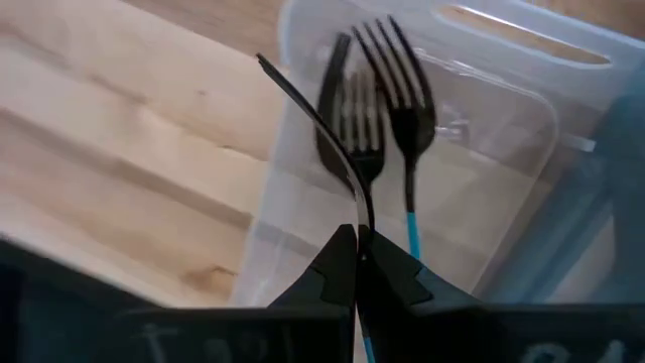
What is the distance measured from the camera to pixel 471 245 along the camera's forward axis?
189 millimetres

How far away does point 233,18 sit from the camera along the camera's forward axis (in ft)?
0.561

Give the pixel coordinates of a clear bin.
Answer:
[505,151]

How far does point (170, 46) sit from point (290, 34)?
69 millimetres

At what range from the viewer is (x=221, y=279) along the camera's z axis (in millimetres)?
225

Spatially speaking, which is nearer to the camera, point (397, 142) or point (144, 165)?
point (397, 142)

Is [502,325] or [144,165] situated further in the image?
[144,165]

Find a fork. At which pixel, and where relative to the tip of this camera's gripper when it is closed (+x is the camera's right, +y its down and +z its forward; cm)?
(323, 120), offset (-1.3, -5.1, 6.3)

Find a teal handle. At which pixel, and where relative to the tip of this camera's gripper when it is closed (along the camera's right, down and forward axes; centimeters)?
[412, 231], offset (3.9, 1.0, 8.3)

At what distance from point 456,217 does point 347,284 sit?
137 millimetres

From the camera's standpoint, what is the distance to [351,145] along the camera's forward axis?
0.562ft

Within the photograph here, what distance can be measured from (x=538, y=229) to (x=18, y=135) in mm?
328

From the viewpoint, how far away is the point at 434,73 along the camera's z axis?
6.46 inches

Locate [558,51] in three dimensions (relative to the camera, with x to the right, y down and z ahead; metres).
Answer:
(0.109, -0.062, 0.153)

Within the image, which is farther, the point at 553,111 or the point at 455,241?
the point at 455,241

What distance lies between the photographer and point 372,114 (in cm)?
17.0

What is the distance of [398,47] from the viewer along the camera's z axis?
0.163m

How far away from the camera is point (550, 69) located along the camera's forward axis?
15.5cm

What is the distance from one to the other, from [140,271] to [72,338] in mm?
106

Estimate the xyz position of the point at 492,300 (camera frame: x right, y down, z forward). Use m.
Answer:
(0.100, 0.072, 0.197)
